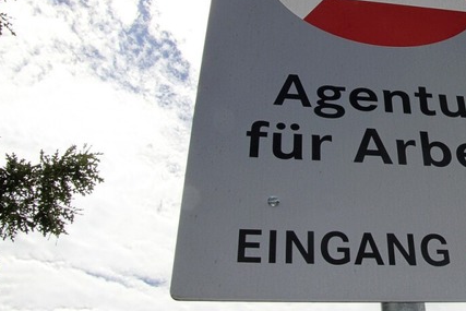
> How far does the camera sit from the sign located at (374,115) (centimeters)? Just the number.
127.7
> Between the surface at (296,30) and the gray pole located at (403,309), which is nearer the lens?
gray pole located at (403,309)
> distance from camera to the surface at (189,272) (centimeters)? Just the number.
108.0
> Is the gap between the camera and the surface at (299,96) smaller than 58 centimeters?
no
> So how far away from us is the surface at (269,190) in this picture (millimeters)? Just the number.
1163
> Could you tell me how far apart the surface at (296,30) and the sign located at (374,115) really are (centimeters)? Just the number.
22.1
